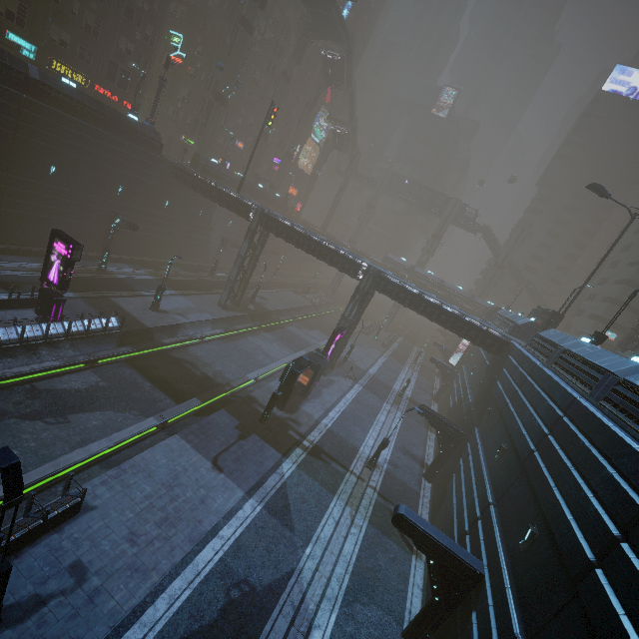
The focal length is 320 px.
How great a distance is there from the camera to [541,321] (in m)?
31.9

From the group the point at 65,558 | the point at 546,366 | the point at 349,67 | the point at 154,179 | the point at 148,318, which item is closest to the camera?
the point at 65,558

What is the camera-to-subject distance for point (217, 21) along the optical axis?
43.5 meters

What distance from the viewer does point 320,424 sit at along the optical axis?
2464 cm

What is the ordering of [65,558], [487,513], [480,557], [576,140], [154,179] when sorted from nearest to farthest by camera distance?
[65,558] < [480,557] < [487,513] < [154,179] < [576,140]

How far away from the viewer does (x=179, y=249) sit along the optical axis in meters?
44.2

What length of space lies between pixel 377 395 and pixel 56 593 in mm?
28520

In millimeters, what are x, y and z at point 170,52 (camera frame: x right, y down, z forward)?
(-21038, -37643, 45031)

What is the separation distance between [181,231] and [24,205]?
1700 centimetres

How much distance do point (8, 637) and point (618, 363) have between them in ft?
72.5

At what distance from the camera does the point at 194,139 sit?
1967 inches

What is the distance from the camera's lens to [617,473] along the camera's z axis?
8.96 m

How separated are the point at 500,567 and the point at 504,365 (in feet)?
51.0

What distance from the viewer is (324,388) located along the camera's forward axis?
30312 millimetres

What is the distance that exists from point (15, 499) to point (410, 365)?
48.6m

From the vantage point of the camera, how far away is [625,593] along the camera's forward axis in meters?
6.88

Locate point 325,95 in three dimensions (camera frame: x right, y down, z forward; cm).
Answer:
(143, -4933, 7031)

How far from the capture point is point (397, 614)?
1412cm

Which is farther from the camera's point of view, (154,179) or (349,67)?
(349,67)

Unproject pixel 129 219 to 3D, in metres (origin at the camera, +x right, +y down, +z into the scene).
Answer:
(-21.15, -11.16, 35.53)

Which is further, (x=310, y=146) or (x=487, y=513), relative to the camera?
(x=310, y=146)

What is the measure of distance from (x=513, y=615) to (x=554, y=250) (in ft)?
277

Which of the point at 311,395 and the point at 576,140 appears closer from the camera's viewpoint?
the point at 311,395
